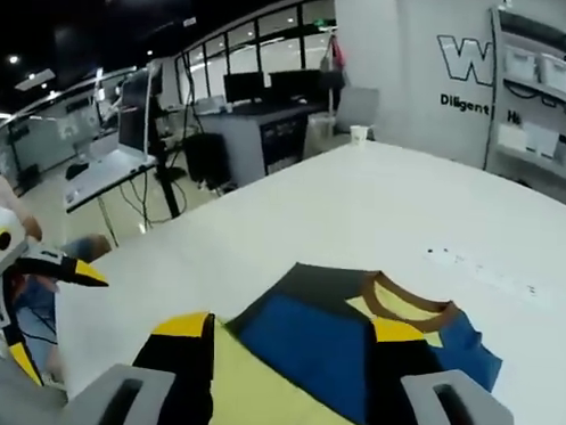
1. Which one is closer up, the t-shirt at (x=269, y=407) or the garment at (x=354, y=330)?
Looks like the t-shirt.
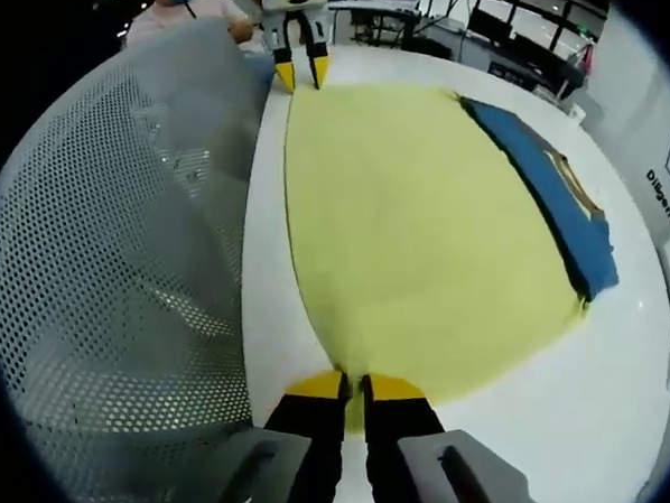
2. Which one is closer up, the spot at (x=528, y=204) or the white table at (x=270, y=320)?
Looks like the white table at (x=270, y=320).
